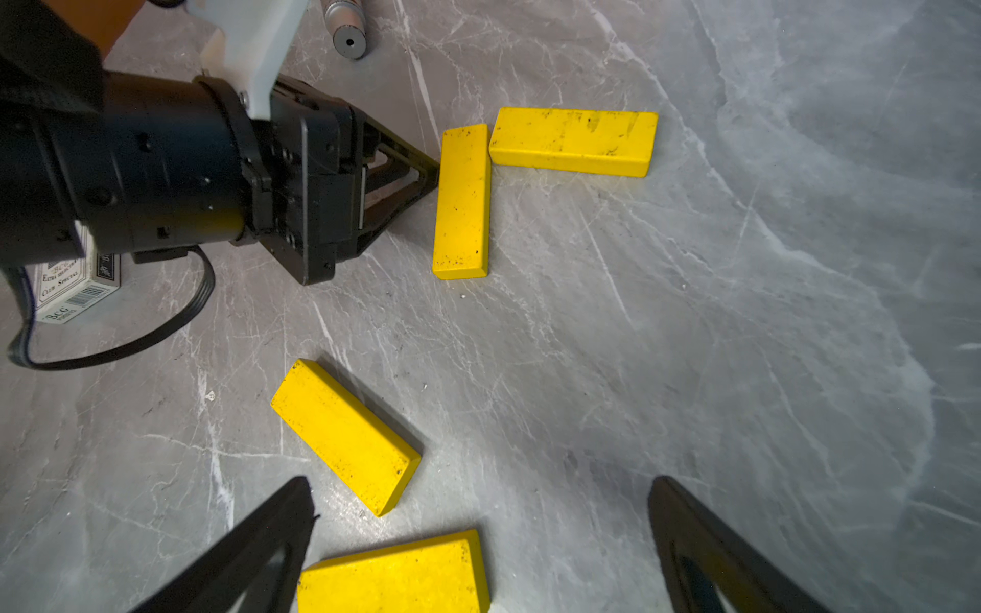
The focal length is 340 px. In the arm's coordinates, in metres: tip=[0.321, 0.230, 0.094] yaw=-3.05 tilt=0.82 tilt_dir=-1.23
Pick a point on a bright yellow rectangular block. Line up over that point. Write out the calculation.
Bright yellow rectangular block: at (461, 248)
Spot straight below the gripper: (524, 463)
Offset right in the image ~ -0.029 m
Offset up in the image ~ 0.104 m
Image right, in the arm's axes = (cos(yaw), sin(yaw)) = (cos(-3.05), sin(-3.05)) = (-0.996, -0.091)
Image up, in the arm's axes = (-sin(yaw), cos(yaw)) = (0.091, -0.996)
Move = offset right * image right + offset up * image up = -0.029 * (-0.996, -0.091) + 0.104 * (0.091, -0.996) = (0.038, -0.101) m
New position = tip + move = (0.321, 0.230) + (0.038, -0.101) = (0.359, 0.129) m
Distance to move = sqrt(0.038**2 + (-0.101)**2) = 0.108 m
Lined up to begin with (within 0.02 m)? 0.108 >= 0.02, so no
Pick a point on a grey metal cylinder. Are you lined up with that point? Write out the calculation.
Grey metal cylinder: at (345, 37)
Spot straight below the gripper: (524, 463)
Offset right in the image ~ -0.124 m
Offset up in the image ~ 0.279 m
Image right, in the arm's axes = (cos(yaw), sin(yaw)) = (cos(-3.05), sin(-3.05)) = (-0.996, -0.091)
Image up, in the arm's axes = (-sin(yaw), cos(yaw)) = (0.091, -0.996)
Move = offset right * image right + offset up * image up = -0.124 * (-0.996, -0.091) + 0.279 * (0.091, -0.996) = (0.149, -0.267) m
New position = tip + move = (0.321, 0.230) + (0.149, -0.267) = (0.470, -0.037) m
Distance to move = sqrt(0.149**2 + (-0.267)**2) = 0.306 m
Lined up (within 0.02 m)? 0.306 >= 0.02, so no
